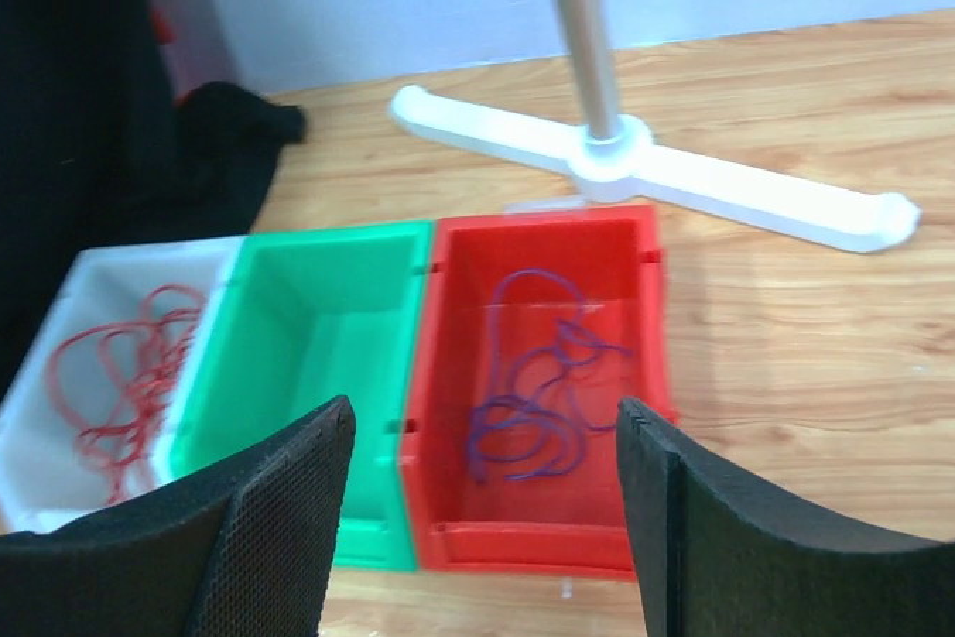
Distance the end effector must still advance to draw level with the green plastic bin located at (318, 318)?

Along the tool axis, the green plastic bin located at (318, 318) sits beyond the tool tip by 19.8 centimeters.

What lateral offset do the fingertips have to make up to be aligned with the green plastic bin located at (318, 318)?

Measured left/right from the fingertips, the green plastic bin located at (318, 318) sits 12.7 centimeters left.

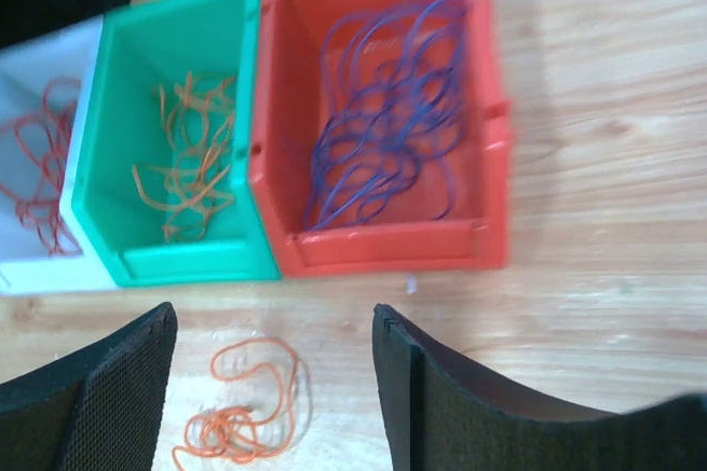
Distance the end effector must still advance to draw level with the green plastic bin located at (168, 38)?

Along the tool axis, the green plastic bin located at (168, 38) sits beyond the tool tip by 23.8 centimeters.

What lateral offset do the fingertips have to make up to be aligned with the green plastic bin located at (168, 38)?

Measured left/right from the fingertips, the green plastic bin located at (168, 38) sits 8.1 centimeters left.

